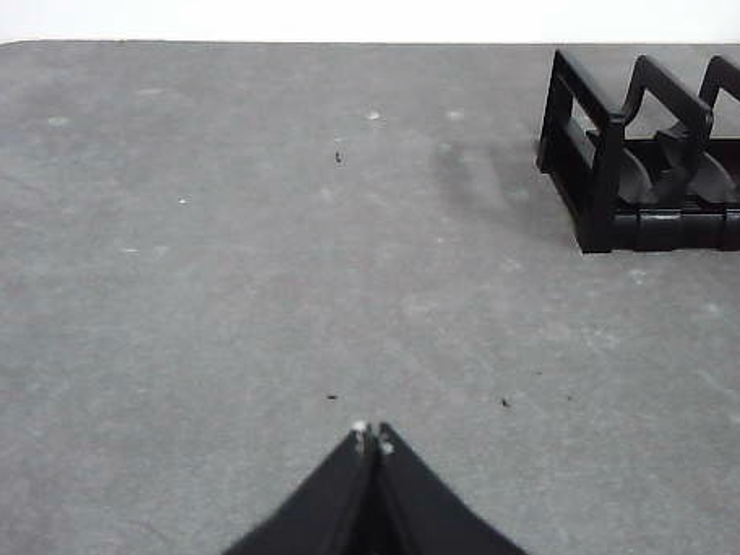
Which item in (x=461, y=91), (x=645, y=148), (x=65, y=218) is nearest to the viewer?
(x=65, y=218)

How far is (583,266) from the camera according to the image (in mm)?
401

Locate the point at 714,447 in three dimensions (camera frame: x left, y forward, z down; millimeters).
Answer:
(-137, 291, 67)

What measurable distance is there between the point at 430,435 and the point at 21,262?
24.1 cm

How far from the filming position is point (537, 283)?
38.6 centimetres

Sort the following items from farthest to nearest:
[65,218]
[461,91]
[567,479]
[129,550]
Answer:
[461,91] > [65,218] > [567,479] > [129,550]

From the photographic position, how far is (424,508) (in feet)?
0.315

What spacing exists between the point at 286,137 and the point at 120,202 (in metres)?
0.140

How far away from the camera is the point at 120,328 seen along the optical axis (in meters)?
0.345

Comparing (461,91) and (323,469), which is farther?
(461,91)

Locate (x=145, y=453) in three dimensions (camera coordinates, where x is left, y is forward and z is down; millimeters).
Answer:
(86, 281, 67)

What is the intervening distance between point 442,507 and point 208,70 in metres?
0.627

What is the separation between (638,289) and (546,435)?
0.416 ft

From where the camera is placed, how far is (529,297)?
0.376 meters

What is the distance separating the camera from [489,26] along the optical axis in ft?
2.484

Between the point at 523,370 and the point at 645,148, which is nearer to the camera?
the point at 523,370

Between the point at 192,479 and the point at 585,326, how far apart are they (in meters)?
0.196

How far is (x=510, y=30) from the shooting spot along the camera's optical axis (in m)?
0.761

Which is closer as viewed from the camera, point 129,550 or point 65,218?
point 129,550

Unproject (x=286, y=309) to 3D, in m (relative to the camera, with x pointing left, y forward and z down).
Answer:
(0.041, 0.363, 0.016)

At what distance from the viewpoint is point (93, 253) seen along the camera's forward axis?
40.0 cm

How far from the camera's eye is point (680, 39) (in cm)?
77.6

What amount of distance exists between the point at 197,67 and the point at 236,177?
23.4 centimetres
